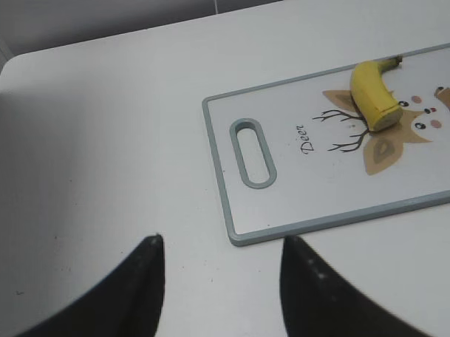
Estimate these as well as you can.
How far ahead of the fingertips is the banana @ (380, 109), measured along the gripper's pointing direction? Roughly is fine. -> Around 30 centimetres to go.
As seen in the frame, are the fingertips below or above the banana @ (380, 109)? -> In the frame, the fingertips are below the banana @ (380, 109).
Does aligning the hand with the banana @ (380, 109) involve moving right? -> yes
